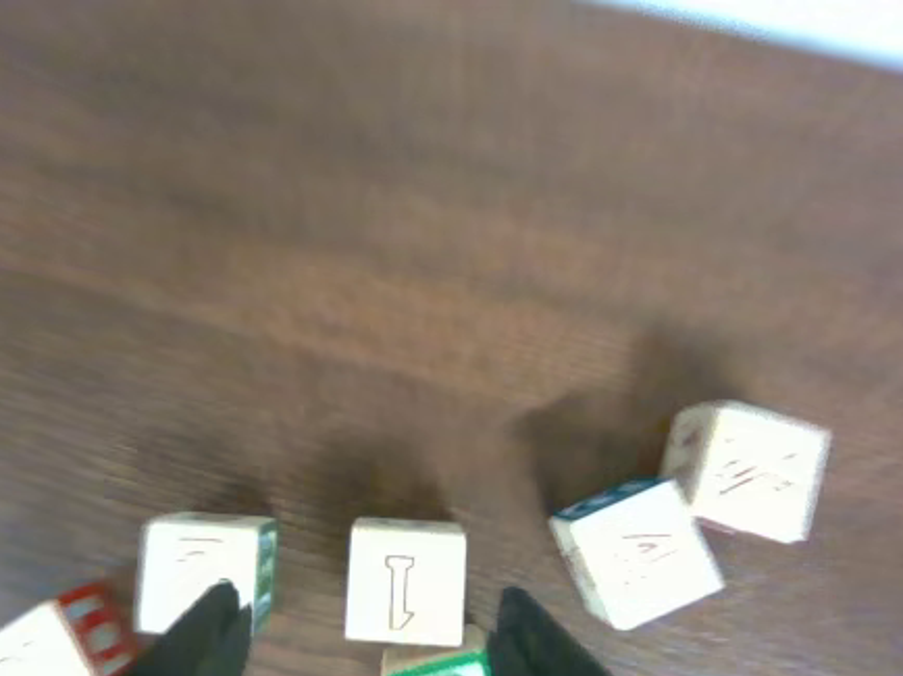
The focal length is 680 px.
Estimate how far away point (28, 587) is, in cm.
21.3
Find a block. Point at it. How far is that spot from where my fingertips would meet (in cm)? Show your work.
Where the fingertips would meet: at (363, 620), depth ≈ 9.5 cm
Block: at (747, 456), depth ≈ 18.0 cm
Forward = object depth - fingertip depth = 18.0 - 9.5 = 8.5 cm
Right of the fingertips ≈ 10.3 cm
Down from the fingertips ≈ -1.2 cm
Total distance = sqrt(forward^2 + right^2 + down^2) = sqrt(8.5^2 + 10.3^2 + (-1.2)^2) = 13.4 cm
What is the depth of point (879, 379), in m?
0.212
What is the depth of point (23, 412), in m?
0.222
